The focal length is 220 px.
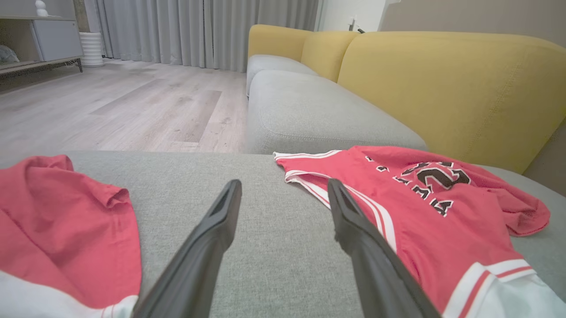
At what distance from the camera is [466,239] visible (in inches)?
8.51

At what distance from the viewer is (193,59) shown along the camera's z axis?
3066 mm

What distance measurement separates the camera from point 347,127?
63.2cm

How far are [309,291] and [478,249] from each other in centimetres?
18.0

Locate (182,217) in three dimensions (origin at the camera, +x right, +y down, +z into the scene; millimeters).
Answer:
(-103, 50, 220)

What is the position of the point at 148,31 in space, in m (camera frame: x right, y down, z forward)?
(-1.821, -1.848, 2.820)

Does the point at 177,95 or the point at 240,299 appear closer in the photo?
the point at 240,299

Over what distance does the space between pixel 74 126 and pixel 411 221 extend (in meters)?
1.571

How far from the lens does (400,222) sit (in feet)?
0.767

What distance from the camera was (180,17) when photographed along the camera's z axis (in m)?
2.790

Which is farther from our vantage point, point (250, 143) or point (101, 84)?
point (101, 84)

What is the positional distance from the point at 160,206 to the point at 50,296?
11.1 cm

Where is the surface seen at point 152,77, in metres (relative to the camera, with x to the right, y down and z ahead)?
(-1.397, -0.980, 2.267)

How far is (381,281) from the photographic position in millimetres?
61

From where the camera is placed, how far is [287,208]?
0.817 feet

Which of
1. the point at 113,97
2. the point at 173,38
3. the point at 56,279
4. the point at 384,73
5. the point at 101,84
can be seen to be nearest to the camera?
the point at 56,279

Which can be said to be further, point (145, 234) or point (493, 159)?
point (493, 159)

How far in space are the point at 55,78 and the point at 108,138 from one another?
4.930ft

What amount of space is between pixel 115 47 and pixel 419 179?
392.5 centimetres

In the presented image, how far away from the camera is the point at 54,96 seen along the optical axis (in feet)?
4.709

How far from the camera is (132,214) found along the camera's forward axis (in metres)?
0.207

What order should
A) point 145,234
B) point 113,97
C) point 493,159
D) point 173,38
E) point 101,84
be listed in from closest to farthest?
1. point 145,234
2. point 493,159
3. point 113,97
4. point 101,84
5. point 173,38

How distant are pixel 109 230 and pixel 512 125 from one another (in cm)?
88.1
